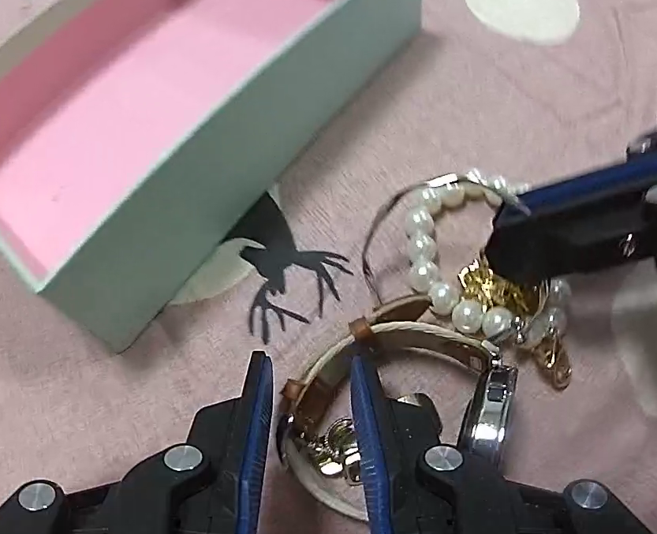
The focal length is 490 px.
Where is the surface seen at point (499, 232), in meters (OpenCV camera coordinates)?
(0.044, -0.009, 0.118)

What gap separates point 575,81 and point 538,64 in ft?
0.064

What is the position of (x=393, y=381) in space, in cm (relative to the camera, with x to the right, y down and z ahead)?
(1.9, 3.3, 13.5)

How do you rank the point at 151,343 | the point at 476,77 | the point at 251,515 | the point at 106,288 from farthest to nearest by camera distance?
the point at 476,77
the point at 151,343
the point at 106,288
the point at 251,515

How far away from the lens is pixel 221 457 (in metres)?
0.082

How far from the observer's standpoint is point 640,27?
0.202m

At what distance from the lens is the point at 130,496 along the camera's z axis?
0.067m

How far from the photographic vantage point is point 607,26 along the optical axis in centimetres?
20.3

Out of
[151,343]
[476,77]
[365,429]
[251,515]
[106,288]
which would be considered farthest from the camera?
[476,77]

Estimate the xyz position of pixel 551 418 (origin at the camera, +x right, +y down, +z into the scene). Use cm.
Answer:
(6.3, 4.3, 12.2)

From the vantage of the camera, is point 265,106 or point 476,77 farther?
point 476,77

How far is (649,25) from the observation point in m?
0.202

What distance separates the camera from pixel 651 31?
0.200m

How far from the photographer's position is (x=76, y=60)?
21.8cm

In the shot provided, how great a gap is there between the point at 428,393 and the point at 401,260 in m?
0.045

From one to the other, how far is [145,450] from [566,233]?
5.04 inches

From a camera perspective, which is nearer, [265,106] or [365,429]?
[365,429]

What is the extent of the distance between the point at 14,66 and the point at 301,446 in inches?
8.64

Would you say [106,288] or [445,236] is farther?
[445,236]

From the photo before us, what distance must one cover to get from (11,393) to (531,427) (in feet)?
0.541

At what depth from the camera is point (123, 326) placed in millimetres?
143

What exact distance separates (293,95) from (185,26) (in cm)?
12.8

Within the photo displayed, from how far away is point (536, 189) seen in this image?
12.5 centimetres
